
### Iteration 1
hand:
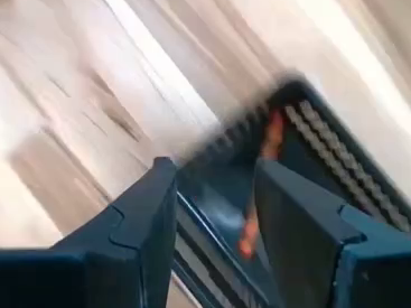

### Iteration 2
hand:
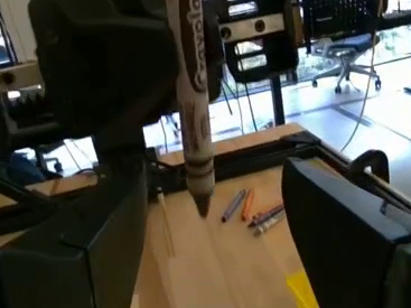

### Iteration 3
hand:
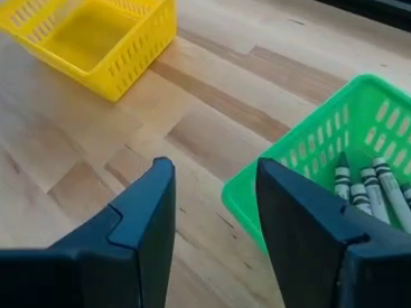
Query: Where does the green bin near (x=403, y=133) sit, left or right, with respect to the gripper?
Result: right
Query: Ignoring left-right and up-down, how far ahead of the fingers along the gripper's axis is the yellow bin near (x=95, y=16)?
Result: 0.299 metres
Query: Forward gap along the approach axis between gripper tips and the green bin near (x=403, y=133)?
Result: 0.092 metres
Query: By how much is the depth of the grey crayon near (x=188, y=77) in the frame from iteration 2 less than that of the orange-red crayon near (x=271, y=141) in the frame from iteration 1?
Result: 0.140 metres
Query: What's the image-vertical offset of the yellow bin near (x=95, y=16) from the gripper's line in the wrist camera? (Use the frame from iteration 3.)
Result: 0.014 metres up
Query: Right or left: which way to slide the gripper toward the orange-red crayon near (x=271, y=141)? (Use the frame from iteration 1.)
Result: right
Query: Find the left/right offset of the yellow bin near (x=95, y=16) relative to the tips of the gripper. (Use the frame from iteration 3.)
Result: 0.107 metres left
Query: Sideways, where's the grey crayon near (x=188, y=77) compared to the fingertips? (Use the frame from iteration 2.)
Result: 0.010 metres left
